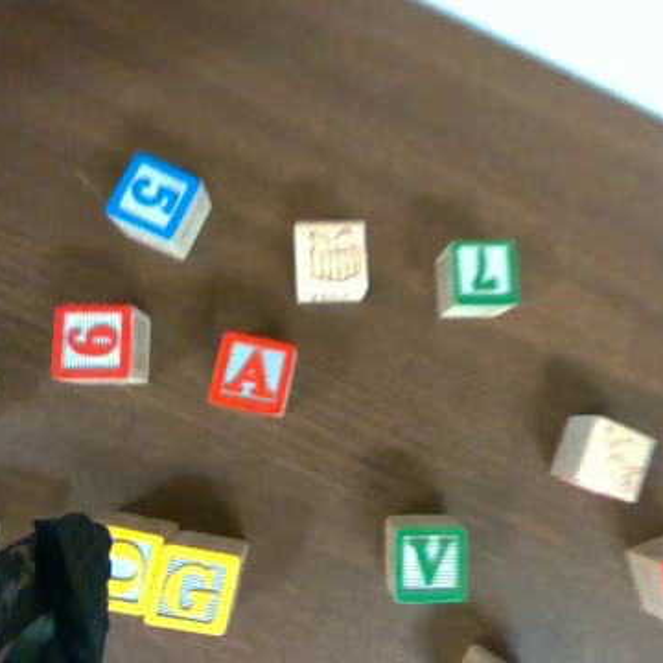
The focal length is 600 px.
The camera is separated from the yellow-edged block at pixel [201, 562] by 9.5 inches.
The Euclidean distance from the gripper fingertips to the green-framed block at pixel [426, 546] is 6.7 inches.
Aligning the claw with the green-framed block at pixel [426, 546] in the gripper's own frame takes 0.4 inches to the right and 4.8 inches down.
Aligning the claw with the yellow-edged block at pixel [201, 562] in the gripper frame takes 3.2 inches to the left and 4.6 inches down.
